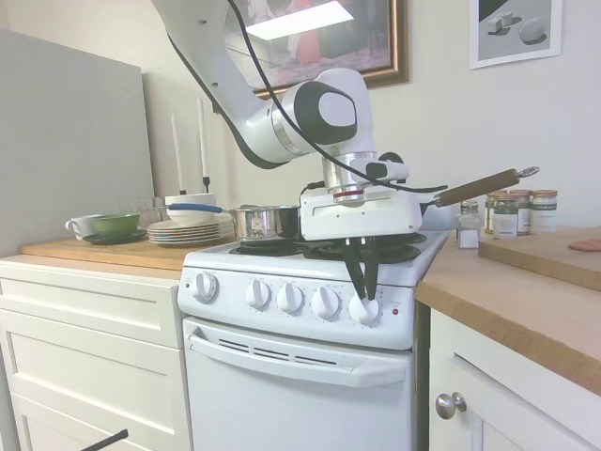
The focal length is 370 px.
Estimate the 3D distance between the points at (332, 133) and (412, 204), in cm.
14.8
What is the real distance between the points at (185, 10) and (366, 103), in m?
0.275
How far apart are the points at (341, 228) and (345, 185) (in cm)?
7.1
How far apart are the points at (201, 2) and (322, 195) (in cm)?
31.2
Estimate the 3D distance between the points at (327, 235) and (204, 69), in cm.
30.3
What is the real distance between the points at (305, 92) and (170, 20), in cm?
17.8
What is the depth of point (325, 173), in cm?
57.2
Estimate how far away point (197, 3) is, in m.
0.405
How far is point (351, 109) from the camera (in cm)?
51.1
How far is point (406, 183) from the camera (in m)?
0.525
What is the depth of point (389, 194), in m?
0.536
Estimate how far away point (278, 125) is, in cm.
49.8
